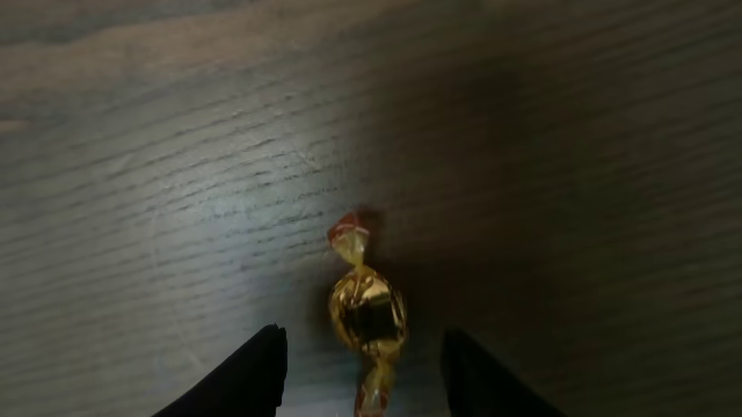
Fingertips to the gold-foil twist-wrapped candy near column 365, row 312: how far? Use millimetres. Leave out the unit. 5
